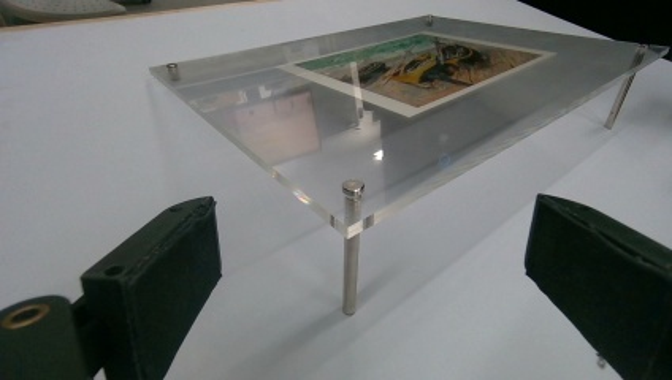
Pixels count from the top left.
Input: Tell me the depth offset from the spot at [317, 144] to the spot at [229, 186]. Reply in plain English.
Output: It's 0.043 m deeper.
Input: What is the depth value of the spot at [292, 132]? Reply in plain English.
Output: It's about 0.173 m away.
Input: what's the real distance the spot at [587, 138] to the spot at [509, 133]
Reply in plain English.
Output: ~0.182 m
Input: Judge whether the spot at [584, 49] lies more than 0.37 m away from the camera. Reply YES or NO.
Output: NO.
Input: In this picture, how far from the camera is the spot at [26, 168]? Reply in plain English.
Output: 0.194 m, roughly.
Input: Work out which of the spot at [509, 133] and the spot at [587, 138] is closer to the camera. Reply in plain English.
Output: That's the spot at [509, 133].
